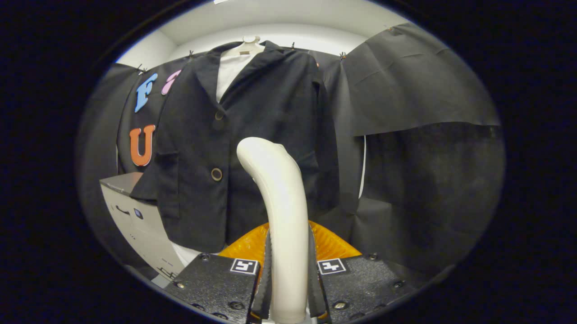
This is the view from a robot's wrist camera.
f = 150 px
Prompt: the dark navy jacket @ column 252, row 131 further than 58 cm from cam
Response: No

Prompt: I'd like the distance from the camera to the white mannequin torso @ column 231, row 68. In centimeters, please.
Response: Somewhere near 25.5 cm.

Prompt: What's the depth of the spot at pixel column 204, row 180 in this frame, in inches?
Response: The camera is 8.8 in from the spot at pixel column 204, row 180.

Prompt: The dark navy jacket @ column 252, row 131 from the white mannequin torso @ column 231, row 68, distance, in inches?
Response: It comes to 8.6 in.

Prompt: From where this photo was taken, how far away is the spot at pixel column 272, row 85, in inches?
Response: About 10.5 in from the camera.

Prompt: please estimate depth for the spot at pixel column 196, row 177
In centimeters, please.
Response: The depth is 21.9 cm.

